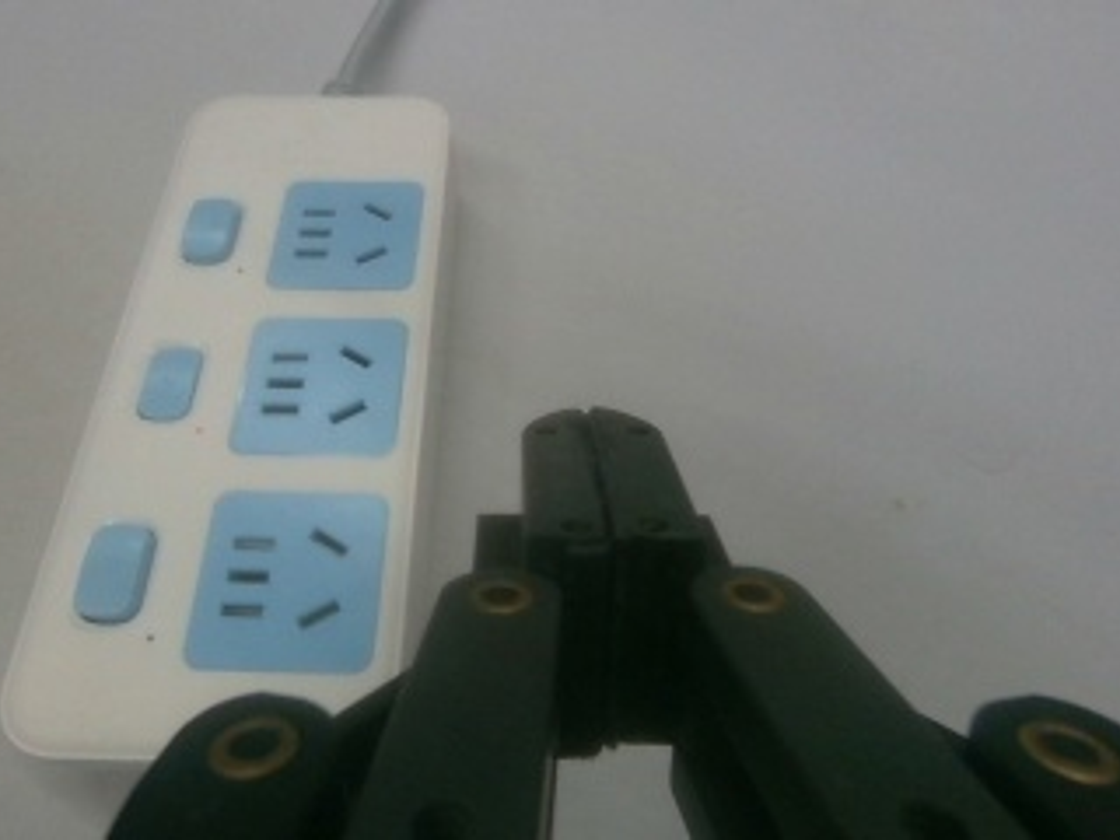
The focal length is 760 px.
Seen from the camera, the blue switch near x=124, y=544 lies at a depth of six inches.
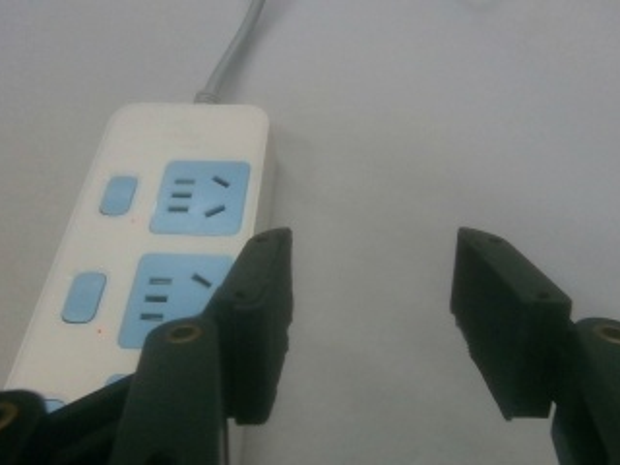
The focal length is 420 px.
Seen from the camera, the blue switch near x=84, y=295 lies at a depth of six inches.
